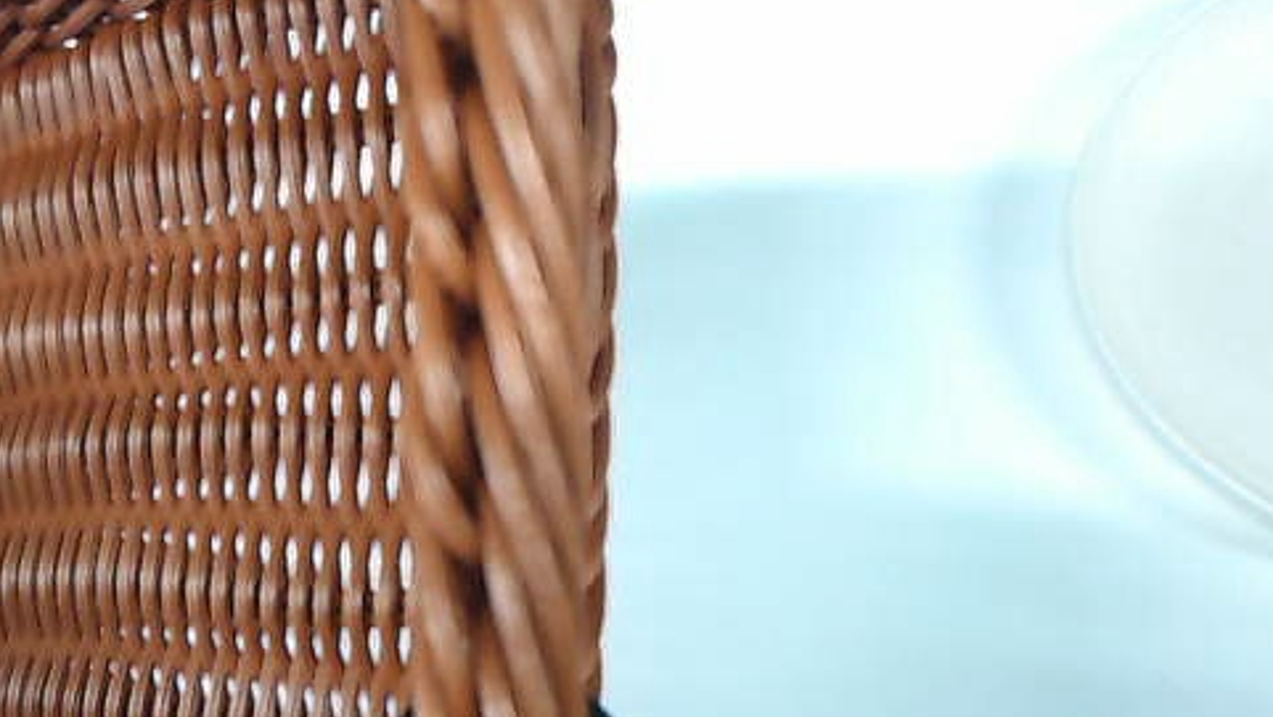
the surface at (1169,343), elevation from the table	1.8 centimeters
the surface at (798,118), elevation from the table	0.0 centimeters
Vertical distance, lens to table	33.6 centimeters
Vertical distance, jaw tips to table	21.0 centimeters
